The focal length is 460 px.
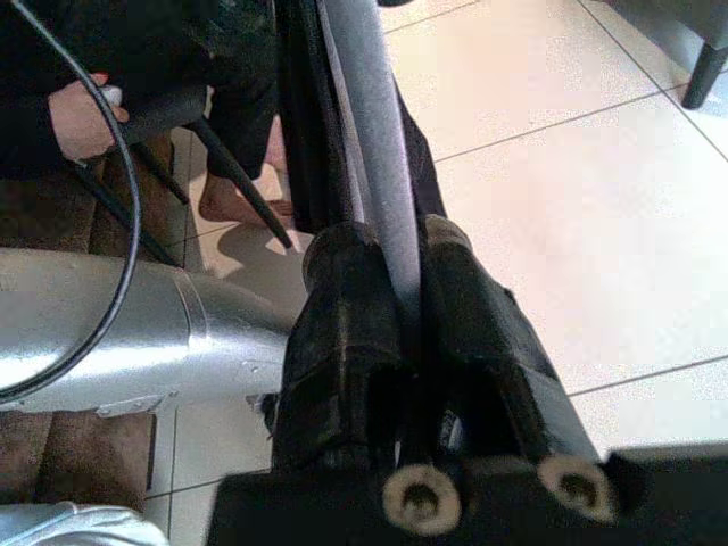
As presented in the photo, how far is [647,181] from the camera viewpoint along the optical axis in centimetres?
84.9

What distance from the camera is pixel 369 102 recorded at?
61 millimetres

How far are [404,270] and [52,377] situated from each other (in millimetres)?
216

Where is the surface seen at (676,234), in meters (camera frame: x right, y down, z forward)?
(0.544, -0.061, 0.775)

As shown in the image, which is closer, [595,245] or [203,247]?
[595,245]

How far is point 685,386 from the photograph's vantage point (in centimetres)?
65.2

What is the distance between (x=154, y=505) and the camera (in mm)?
808

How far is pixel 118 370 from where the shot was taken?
0.243 meters

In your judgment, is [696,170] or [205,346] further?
[696,170]

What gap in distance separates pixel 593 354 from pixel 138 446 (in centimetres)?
81.2

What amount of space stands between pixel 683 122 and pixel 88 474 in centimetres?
125.8

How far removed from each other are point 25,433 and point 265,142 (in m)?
0.604

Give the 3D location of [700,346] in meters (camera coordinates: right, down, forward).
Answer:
(0.510, 0.117, 0.674)

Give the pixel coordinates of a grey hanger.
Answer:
[371, 135]

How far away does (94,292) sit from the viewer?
233 millimetres

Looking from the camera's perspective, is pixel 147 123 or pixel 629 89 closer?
pixel 147 123

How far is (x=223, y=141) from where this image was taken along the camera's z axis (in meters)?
0.840

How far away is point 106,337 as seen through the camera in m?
0.232
